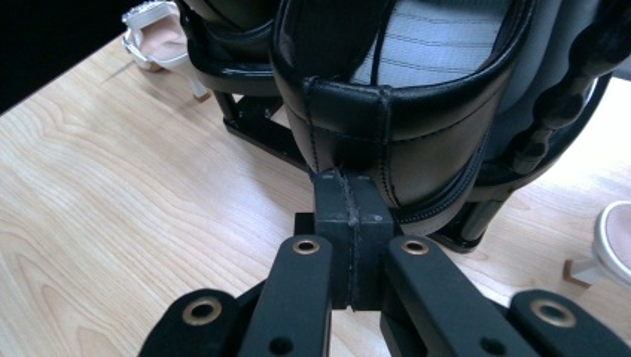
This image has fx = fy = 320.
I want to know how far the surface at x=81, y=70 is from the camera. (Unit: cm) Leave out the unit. 44.2
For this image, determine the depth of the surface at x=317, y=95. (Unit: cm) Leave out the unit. 9.0
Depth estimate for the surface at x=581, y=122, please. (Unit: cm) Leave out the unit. 16.0
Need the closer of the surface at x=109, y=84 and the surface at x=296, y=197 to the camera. surface at x=296, y=197
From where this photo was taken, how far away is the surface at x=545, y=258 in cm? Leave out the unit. 24.0
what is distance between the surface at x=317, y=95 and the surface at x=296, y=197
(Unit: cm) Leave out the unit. 20.9
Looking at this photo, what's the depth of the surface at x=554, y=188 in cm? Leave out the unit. 26.9
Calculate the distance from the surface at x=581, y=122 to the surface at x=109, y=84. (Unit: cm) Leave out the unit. 48.5
